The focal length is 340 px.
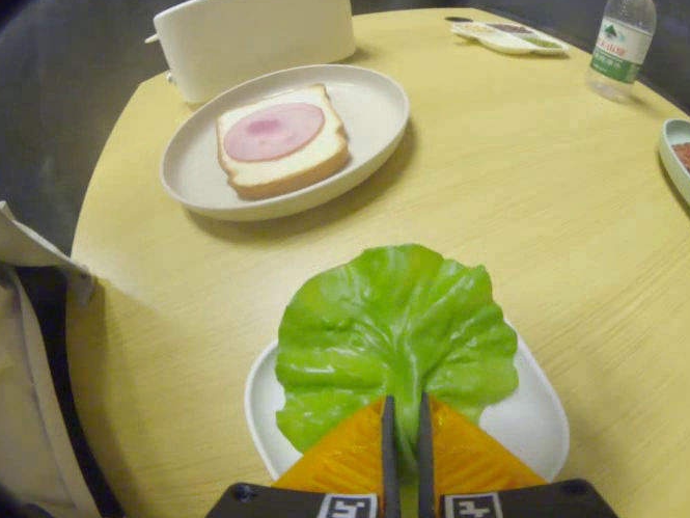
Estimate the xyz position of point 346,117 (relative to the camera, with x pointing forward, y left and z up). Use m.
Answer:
(0.262, 0.004, 0.135)

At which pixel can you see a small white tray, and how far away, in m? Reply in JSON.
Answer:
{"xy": [533, 420], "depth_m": 0.118}

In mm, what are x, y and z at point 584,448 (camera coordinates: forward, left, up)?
(112, -114, -110)

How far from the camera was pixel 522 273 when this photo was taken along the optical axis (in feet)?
0.567

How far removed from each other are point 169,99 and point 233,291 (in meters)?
0.400

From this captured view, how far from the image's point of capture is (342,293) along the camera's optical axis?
0.154 meters

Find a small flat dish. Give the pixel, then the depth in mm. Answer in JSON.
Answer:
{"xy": [511, 36], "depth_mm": 352}

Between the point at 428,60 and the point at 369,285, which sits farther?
the point at 428,60

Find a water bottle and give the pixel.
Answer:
(622,36)

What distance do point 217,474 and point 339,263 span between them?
0.158 meters

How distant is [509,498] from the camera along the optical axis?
54 mm

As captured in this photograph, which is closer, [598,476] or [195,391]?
[598,476]

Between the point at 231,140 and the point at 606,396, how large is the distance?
312mm

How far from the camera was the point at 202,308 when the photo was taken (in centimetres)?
19.5

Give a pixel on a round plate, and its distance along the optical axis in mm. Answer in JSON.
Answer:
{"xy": [374, 111], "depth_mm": 258}

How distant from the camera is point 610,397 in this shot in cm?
12.3

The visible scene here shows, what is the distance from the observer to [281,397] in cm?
15.1

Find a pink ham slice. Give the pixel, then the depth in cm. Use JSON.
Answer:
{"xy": [273, 131], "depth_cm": 23.6}

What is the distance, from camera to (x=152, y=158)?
0.999 feet

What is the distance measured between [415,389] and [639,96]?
0.500 meters

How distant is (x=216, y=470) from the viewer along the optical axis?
14.0 cm

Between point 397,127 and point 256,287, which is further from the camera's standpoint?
point 397,127

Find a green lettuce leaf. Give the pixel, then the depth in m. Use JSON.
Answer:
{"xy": [393, 334], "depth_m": 0.142}
